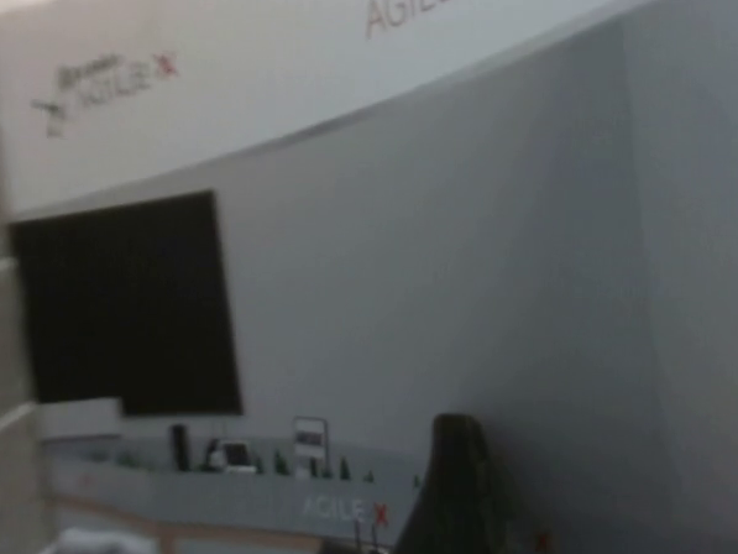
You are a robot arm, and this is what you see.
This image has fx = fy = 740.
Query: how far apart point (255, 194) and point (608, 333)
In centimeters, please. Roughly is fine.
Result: About 6 cm.
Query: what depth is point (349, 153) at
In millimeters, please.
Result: Point (349, 153) sits about 113 mm away.
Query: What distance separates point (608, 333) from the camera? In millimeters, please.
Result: Point (608, 333) sits about 100 mm away.
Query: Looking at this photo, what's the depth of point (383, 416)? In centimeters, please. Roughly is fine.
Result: 12 cm from the camera.
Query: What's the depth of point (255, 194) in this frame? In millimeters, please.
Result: Depth: 123 mm.
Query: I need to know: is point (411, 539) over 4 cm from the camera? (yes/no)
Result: yes
